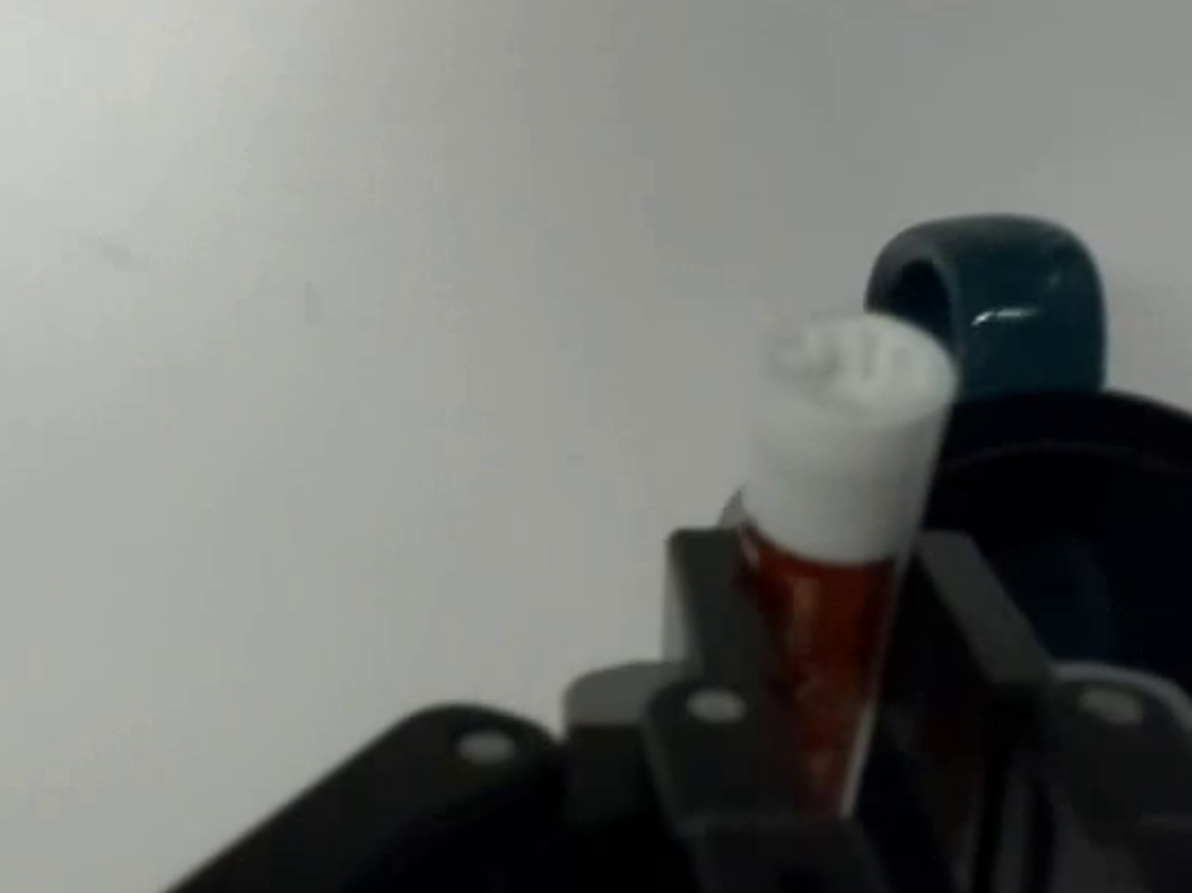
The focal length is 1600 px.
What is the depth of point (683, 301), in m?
0.338
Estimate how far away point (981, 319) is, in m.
0.261
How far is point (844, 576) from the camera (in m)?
0.153
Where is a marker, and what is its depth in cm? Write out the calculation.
Pixel: (857, 382)
Edges: (741, 534), (896, 573)
Size in pixels = sqrt((896 - 741)**2 + (573 - 534)**2) = 160 px
True size ~ 1.5 cm
Distance from the camera = focal length * true size / size in pixels = 1600 * 1.5 / 160 = 15.0 cm
